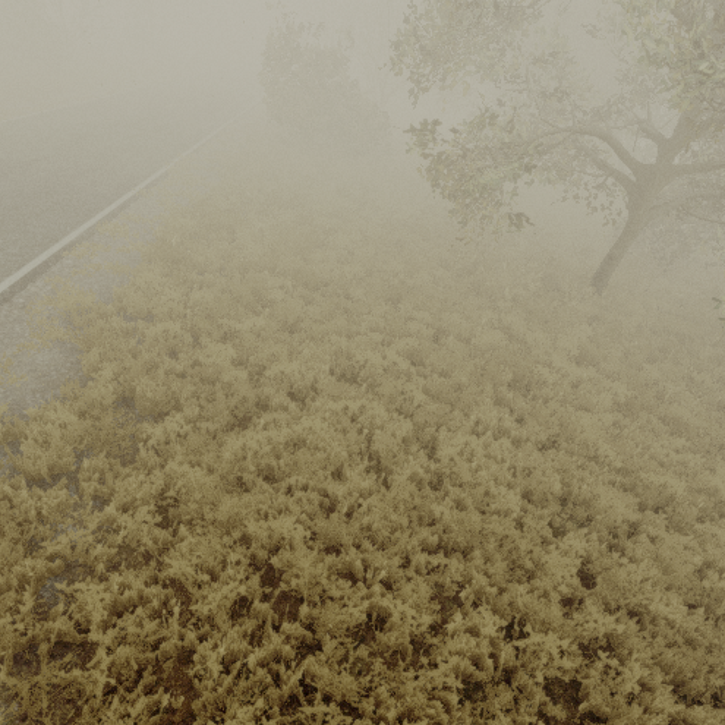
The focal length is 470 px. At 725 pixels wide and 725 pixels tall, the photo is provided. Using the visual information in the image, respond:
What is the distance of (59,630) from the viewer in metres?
4.49

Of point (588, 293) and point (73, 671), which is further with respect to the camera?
point (588, 293)

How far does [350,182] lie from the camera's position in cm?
2139

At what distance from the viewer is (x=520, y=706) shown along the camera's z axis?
4.76 m

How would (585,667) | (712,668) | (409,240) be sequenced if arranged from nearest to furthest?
(585,667)
(712,668)
(409,240)

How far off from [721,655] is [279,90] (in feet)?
82.6

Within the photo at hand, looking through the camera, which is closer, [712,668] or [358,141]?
[712,668]

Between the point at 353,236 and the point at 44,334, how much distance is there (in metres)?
9.17

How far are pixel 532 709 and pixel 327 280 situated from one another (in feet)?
32.5

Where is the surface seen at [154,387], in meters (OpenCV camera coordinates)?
(-3.23, 0.39, 7.31)

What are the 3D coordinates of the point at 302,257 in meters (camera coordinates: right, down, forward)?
(-1.64, -2.87, 12.96)

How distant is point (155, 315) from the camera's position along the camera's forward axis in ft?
31.4

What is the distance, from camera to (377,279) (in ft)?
41.2

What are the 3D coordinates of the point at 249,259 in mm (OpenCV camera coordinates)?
(-2757, -2493, 11592)

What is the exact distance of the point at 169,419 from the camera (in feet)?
21.6

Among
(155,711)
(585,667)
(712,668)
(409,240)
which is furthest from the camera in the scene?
(409,240)

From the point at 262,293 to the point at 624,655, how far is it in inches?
356

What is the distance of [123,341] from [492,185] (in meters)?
8.71

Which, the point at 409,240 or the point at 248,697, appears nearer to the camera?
the point at 248,697

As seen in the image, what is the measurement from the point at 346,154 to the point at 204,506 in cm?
2357

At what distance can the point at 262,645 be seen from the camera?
15.8ft

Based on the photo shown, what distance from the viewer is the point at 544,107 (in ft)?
53.5

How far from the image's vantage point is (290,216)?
15.4 meters
